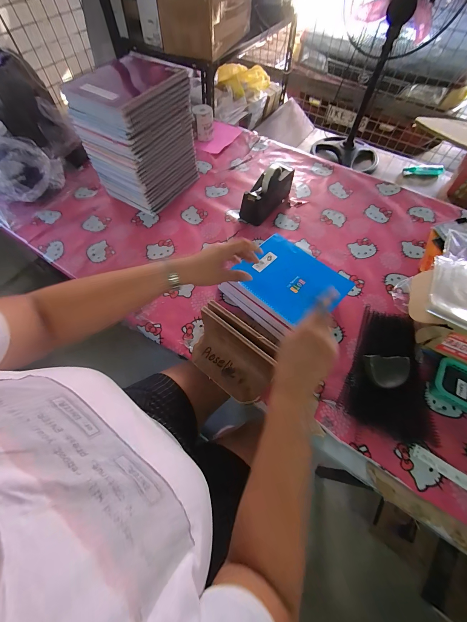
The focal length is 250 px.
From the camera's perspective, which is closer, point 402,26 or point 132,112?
point 132,112

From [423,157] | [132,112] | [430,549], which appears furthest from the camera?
[423,157]

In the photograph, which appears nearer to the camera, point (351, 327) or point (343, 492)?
point (351, 327)

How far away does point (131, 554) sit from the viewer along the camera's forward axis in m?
0.169

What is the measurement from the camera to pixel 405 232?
771mm

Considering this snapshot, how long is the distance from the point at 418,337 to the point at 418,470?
26.0 cm

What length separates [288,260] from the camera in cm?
64.1

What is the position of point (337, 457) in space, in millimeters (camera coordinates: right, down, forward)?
(200, 283, 479)

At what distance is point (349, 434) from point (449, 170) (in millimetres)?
1733

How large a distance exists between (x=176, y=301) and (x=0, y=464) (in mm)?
500

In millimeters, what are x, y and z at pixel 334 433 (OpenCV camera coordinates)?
(202, 246, 500)

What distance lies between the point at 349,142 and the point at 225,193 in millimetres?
1077

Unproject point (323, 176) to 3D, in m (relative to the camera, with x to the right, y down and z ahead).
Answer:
(0.326, -0.486, 0.898)

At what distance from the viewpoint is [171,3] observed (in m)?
0.862

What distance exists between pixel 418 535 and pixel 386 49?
1839 mm

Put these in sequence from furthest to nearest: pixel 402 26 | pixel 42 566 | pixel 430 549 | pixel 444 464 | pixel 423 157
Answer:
pixel 423 157, pixel 402 26, pixel 430 549, pixel 444 464, pixel 42 566

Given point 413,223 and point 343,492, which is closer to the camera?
point 413,223

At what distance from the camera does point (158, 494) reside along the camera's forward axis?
215mm

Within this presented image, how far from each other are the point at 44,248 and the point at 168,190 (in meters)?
0.408

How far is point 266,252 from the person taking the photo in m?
0.654

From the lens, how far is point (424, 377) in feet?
1.807

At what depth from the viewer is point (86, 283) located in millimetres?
375

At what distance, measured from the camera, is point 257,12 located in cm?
115.0
